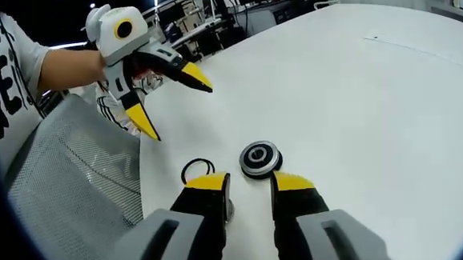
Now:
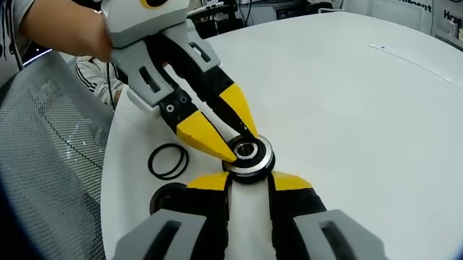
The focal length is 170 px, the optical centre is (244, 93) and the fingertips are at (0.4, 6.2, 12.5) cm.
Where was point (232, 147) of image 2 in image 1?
[247, 153]
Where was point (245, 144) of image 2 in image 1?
[257, 149]
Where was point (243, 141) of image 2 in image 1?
[255, 147]
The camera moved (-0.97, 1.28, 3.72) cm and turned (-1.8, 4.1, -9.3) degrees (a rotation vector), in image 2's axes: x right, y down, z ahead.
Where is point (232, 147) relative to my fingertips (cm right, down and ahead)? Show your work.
Match in image 1: (247, 153)
Lens distortion: small
With the camera's turn undone = (247, 153) rotated by (1.8, -4.1, 9.3) degrees = (226, 146)
Parallax in x = 226 - 232 = -6 px, too small to triangulate
Estimated depth: about 13.4 cm
Right of the camera: about -1.0 cm
Down from the camera: about 4.5 cm
From the fingertips = (right, down, depth) - fingertips = (-1.0, 4.5, 13.4) - (0.4, 6.2, 12.5) = (-1.4, -1.7, 0.9) cm
Between the fingers? maybe
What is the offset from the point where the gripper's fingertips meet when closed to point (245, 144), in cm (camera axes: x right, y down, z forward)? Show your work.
Match in image 1: (257, 149)
Lens distortion: small
With the camera's turn undone = (257, 149) rotated by (1.8, -4.1, 9.3) degrees = (236, 143)
Parallax in x = 236 - 245 = -9 px, too small to triangulate
Estimated depth: about 13.4 cm
Right of the camera: about 0.1 cm
Down from the camera: about 4.2 cm
From the fingertips = (right, down, depth) - fingertips = (0.1, 4.2, 13.4) - (0.4, 6.2, 12.5) = (-0.3, -2.0, 0.9) cm
Between the fingers? no
